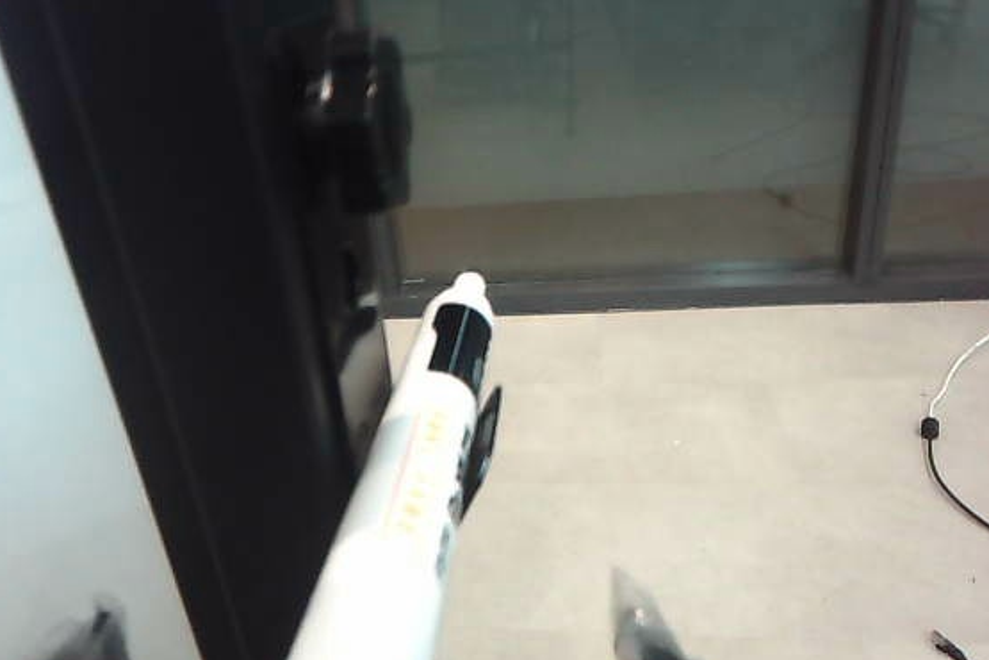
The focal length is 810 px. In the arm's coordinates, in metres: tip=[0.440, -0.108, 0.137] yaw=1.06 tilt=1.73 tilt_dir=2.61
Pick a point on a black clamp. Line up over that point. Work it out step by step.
Black clamp: at (348, 106)
Spot straight below the gripper: (369, 625)
Gap right in the image ≈ 0.002 m
Gap up in the image ≈ 0.021 m
Image right, in the arm's axes = (cos(yaw), sin(yaw)) = (cos(1.06), sin(1.06)) = (0.489, 0.872)
Image up, in the arm's axes = (-sin(yaw), cos(yaw)) = (-0.872, 0.489)
Move = gap right × image right + gap up × image up = 0.002 × (0.489, 0.872) + 0.021 × (-0.872, 0.489) = (-0.017, 0.012) m
New position = tip + move = (0.440, -0.108) + (-0.017, 0.012) = (0.423, -0.096) m
Length of the move = √((-0.017)² + 0.012²) = 0.021 m
Lined up before moving (within 0.02 m)? 0.021 ≥ 0.02, so no
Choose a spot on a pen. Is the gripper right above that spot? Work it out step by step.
Pen: at (408, 546)
Spot straight below the gripper: (369, 625)
Gap right in the image ≈ 0.005 m
Gap up in the image ≈ 0.004 m
Image right, in the arm's axes = (cos(yaw), sin(yaw)) = (cos(1.06), sin(1.06)) = (0.489, 0.872)
Image up, in the arm's axes = (-sin(yaw), cos(yaw)) = (-0.872, 0.489)
Move = gap right × image right + gap up × image up = 0.005 × (0.489, 0.872) + 0.004 × (-0.872, 0.489) = (-0.001, 0.006) m
New position = tip + move = (0.440, -0.108) + (-0.001, 0.006) = (0.439, -0.102) m
Length of the move = √((-0.001)² + 0.006²) = 0.006 m
Lined up (within 0.02 m)? 0.006 < 0.02, so yes
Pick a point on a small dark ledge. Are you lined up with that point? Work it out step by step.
Small dark ledge: at (483, 443)
Spot straight below the gripper: (369, 625)
Gap right in the image ≈ 0.014 m
Gap up in the image ≈ 0.033 m
Image right, in the arm's axes = (cos(yaw), sin(yaw)) = (cos(1.06), sin(1.06)) = (0.489, 0.872)
Image up, in the arm's axes = (-sin(yaw), cos(yaw)) = (-0.872, 0.489)
Move = gap right × image right + gap up × image up = 0.014 × (0.489, 0.872) + 0.033 × (-0.872, 0.489) = (-0.022, 0.028) m
New position = tip + move = (0.440, -0.108) + (-0.022, 0.028) = (0.418, -0.080) m
Length of the move = √((-0.022)² + 0.028²) = 0.036 m
Lined up (within 0.02 m)? 0.036 ≥ 0.02, so no
